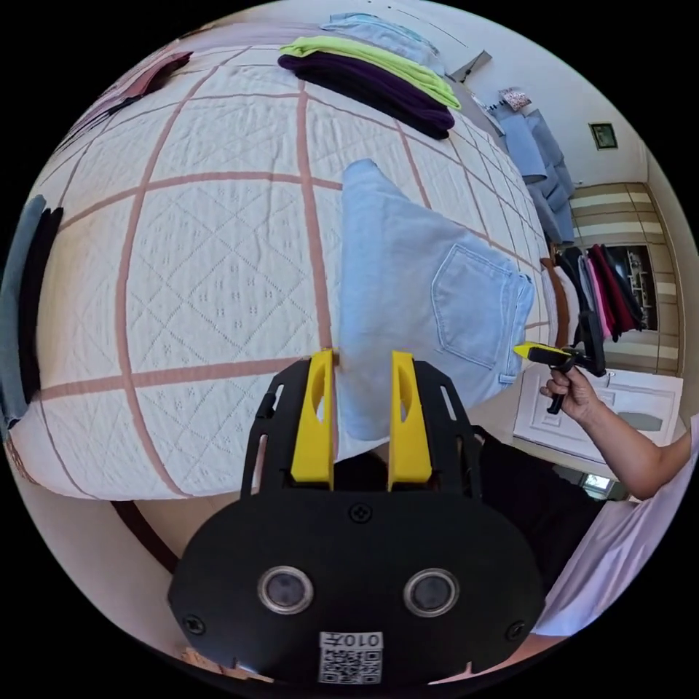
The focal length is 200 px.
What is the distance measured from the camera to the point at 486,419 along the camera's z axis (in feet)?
4.830

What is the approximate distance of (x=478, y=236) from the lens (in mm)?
285

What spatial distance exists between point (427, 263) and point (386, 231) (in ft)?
0.209

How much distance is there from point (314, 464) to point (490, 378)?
0.334 metres

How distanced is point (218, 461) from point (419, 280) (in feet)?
0.867

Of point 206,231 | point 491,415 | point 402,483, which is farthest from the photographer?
point 491,415

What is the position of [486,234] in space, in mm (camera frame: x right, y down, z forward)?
(257, -236, 301)

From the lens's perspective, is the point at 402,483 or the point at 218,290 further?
the point at 218,290

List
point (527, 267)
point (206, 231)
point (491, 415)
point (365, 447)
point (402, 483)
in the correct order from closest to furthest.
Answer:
point (402, 483) → point (206, 231) → point (365, 447) → point (527, 267) → point (491, 415)

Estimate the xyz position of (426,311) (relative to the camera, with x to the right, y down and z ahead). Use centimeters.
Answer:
(8.1, -5.1, 21.5)

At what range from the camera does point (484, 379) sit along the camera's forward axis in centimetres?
28.6

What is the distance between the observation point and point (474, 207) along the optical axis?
0.931 ft

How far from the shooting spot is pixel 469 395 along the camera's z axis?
269mm

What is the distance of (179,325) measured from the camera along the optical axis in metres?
0.122

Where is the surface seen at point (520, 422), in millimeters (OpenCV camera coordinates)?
(1928, 752, 1815)

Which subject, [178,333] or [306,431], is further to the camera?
[178,333]

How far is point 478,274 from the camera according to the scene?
26.0cm

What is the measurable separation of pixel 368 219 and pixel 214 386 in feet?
0.665

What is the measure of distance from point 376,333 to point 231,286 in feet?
0.430

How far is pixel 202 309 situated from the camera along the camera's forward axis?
129 millimetres

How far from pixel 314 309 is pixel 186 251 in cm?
12.0

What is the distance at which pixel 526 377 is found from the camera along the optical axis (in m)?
1.733
